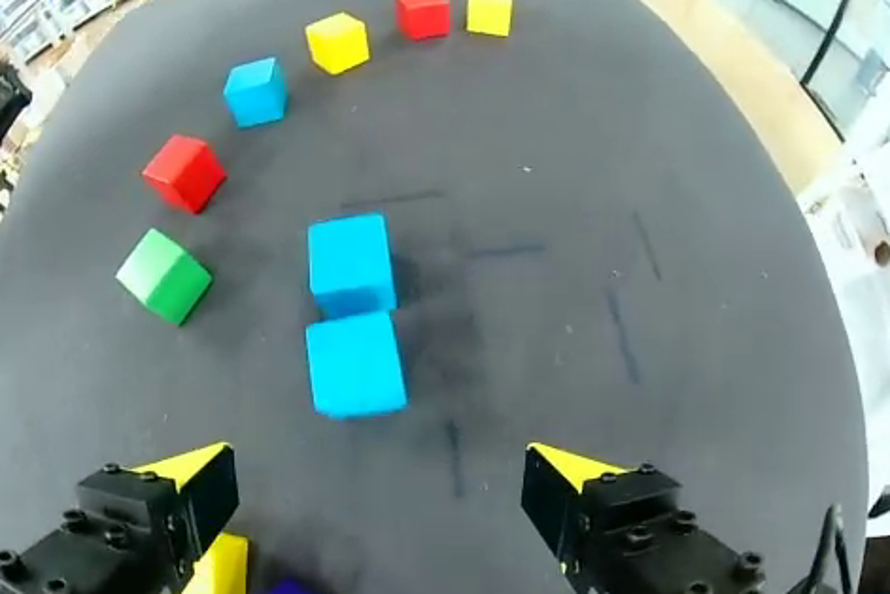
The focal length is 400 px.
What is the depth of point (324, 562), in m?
0.133
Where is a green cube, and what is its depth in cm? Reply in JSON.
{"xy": [161, 275], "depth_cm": 15.2}
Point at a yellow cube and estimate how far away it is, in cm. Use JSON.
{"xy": [337, 40], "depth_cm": 21.3}
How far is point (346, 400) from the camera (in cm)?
12.9
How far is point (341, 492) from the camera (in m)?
0.143
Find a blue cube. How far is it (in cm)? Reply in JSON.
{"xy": [354, 360], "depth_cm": 13.1}
